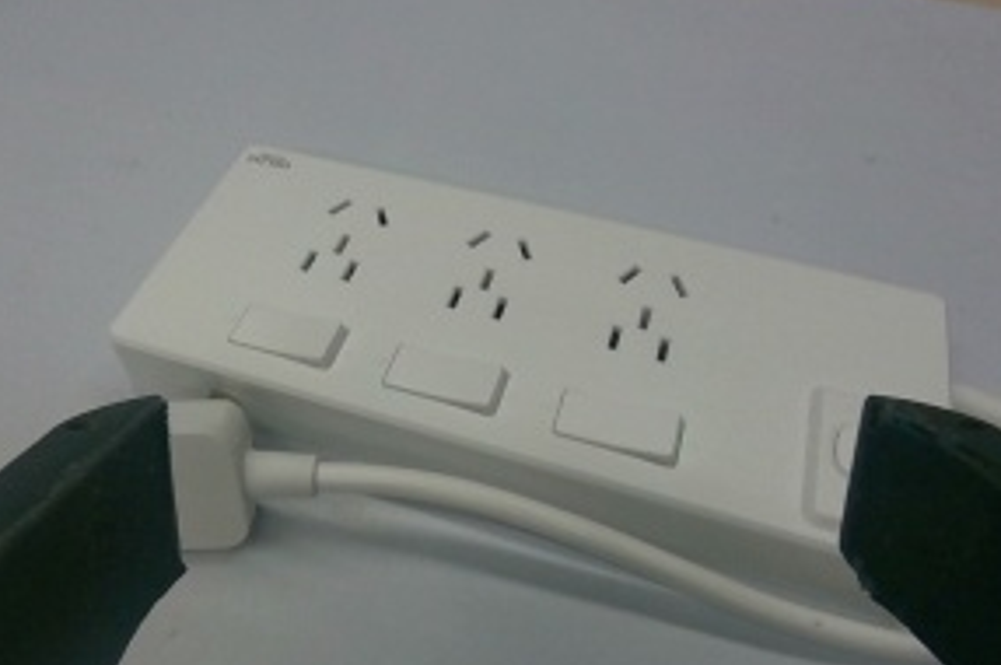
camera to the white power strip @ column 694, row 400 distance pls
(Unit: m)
0.186
